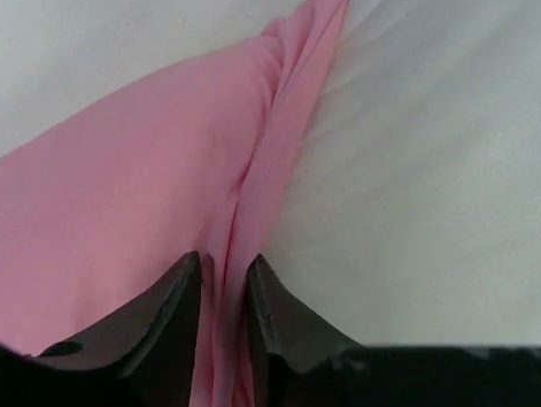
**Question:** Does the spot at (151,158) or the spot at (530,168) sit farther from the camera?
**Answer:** spot at (530,168)

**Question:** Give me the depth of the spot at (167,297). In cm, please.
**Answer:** 10.1

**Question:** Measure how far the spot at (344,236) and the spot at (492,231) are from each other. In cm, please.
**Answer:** 9.7

